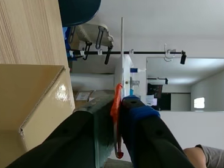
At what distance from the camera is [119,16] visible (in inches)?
84.07

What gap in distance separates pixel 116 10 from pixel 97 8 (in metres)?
1.51

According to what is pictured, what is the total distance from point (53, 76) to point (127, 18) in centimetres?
203.8

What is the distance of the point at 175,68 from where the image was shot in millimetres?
2873

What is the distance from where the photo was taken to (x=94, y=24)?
2.05 metres

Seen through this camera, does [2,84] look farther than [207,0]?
No

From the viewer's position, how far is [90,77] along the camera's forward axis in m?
2.40

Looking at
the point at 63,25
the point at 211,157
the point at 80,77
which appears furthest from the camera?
the point at 80,77

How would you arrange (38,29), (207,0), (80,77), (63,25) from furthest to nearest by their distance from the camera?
(80,77)
(207,0)
(63,25)
(38,29)

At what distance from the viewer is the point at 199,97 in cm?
301.5

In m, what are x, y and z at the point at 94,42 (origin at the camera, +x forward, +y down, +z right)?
(2.384, -0.408, -0.161)

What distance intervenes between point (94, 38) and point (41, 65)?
2114mm

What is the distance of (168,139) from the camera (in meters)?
0.09

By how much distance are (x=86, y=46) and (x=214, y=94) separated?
156.2 cm

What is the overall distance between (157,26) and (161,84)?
3.555ft

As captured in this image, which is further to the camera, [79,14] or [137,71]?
[137,71]

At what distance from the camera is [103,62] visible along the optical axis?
2496mm

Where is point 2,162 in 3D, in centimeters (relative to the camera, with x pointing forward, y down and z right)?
(18.2, 5.8, -8.0)

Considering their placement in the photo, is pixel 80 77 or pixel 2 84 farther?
pixel 80 77

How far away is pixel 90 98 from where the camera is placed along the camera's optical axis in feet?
7.28

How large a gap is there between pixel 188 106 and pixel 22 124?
119.46 inches

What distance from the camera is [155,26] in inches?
90.27

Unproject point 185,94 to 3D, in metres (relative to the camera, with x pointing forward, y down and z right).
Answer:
(3.043, 0.143, 0.959)
